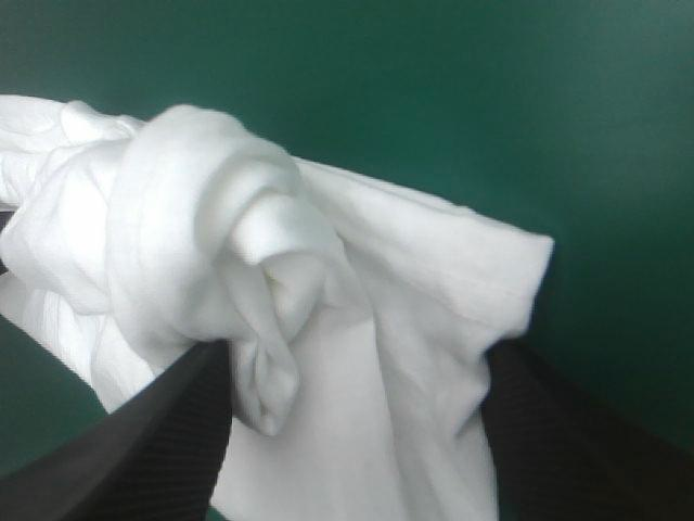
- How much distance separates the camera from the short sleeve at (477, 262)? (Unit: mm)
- Approximately 110 mm
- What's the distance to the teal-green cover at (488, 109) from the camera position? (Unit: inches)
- Approximately 4.2 in
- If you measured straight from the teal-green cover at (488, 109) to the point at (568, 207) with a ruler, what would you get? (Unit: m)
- Approximately 0.024 m
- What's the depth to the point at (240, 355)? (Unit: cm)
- Approximately 11.9 cm
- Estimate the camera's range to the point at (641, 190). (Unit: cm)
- Approximately 9.3 cm
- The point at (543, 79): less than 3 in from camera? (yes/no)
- No
